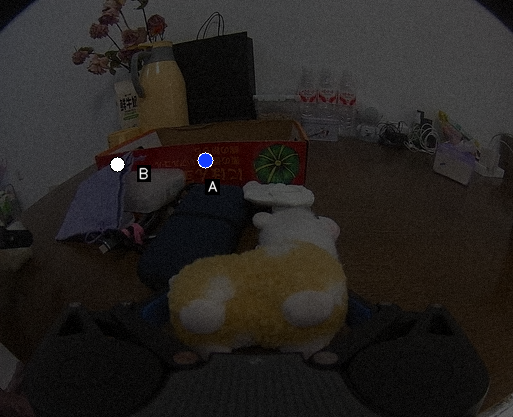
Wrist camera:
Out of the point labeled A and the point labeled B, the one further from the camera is the point labeled A.
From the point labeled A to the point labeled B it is 0.117 meters.
